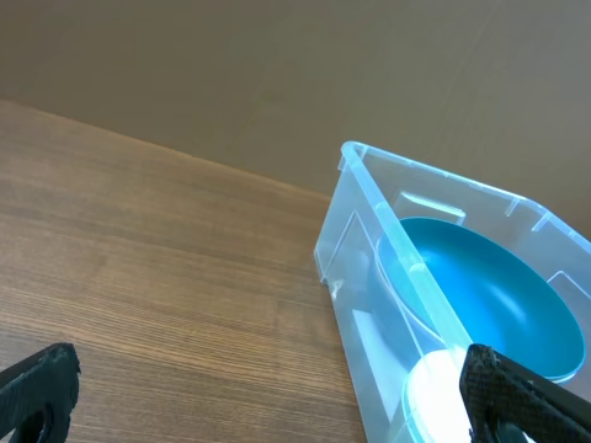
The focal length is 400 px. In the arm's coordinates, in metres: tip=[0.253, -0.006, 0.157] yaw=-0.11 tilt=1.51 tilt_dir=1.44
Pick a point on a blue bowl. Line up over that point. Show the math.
Blue bowl: at (499, 295)
Going straight down, the gripper lands: below the picture
Offset right in the picture ~ 0.305 m
Offset up in the picture ~ 0.271 m
Picture right, in the arm's axes = (cos(yaw), sin(yaw)) = (cos(-0.11), sin(-0.11)) = (0.994, -0.110)
Picture up, in the arm's axes = (-sin(yaw), cos(yaw)) = (0.110, 0.994)
Move = offset right * picture right + offset up * picture up = 0.305 * (0.994, -0.110) + 0.271 * (0.110, 0.994) = (0.333, 0.236) m
Goal = tip + move = (0.253, -0.006) + (0.333, 0.236) = (0.586, 0.230) m
Length of the move = sqrt(0.333**2 + 0.236**2) = 0.408 m
Lined up already (within 0.02 m)? 0.408 >= 0.02, so no
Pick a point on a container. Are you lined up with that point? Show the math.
Container: at (361, 266)
Going straight down, the gripper lands: below the picture
Offset right in the picture ~ 0.118 m
Offset up in the picture ~ 0.218 m
Picture right, in the arm's axes = (cos(yaw), sin(yaw)) = (cos(-0.11), sin(-0.11)) = (0.994, -0.110)
Picture up, in the arm's axes = (-sin(yaw), cos(yaw)) = (0.110, 0.994)
Move = offset right * picture right + offset up * picture up = 0.118 * (0.994, -0.110) + 0.218 * (0.110, 0.994) = (0.141, 0.204) m
Goal = tip + move = (0.253, -0.006) + (0.141, 0.204) = (0.394, 0.198) m
Length of the move = sqrt(0.141**2 + 0.204**2) = 0.248 m
Lined up (within 0.02 m)? 0.248 >= 0.02, so no
